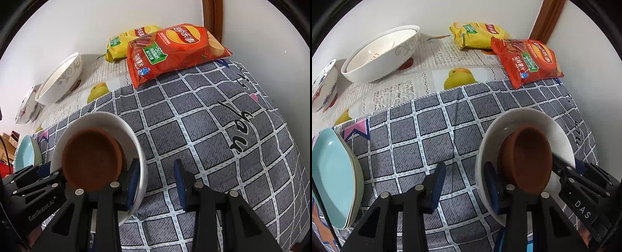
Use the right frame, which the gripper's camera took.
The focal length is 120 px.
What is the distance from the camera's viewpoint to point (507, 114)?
0.340 feet

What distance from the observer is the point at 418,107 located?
0.532ft

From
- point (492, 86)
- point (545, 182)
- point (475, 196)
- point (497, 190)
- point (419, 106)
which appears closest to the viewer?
point (497, 190)

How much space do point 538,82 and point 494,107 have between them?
0.148m

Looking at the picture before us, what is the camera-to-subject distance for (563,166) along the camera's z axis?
95 mm

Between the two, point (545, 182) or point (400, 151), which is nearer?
point (545, 182)

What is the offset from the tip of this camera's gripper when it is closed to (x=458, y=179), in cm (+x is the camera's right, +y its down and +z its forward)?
(-0.8, 1.7, 0.3)

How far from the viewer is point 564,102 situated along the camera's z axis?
0.665 feet

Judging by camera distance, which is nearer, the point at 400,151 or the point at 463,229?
the point at 463,229

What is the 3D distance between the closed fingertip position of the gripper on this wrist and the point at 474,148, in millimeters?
27

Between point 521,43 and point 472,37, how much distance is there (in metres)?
0.105

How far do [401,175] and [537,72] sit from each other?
277 mm

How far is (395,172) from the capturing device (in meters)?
0.127

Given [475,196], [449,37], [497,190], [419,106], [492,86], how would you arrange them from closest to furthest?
[497,190]
[475,196]
[419,106]
[492,86]
[449,37]

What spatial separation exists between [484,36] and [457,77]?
14.3 cm

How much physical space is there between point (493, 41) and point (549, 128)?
200mm

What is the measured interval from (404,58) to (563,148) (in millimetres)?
283

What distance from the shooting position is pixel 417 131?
150mm

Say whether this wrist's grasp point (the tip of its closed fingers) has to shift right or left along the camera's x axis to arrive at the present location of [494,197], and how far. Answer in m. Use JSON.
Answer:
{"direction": "right", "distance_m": 0.020}

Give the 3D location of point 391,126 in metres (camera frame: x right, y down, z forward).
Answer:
(-0.106, -0.012, 0.147)

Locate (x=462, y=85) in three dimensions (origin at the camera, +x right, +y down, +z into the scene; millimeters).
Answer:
(-4, -82, 184)

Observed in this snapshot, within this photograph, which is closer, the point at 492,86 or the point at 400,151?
the point at 400,151

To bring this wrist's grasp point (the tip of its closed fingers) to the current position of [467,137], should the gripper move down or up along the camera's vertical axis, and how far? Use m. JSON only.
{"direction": "up", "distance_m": 0.032}

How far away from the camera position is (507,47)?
16.9cm

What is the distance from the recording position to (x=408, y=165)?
0.435 feet

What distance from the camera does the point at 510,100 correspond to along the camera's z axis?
182 mm

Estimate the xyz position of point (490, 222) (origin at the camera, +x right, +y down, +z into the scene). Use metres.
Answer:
(0.030, 0.103, 0.111)
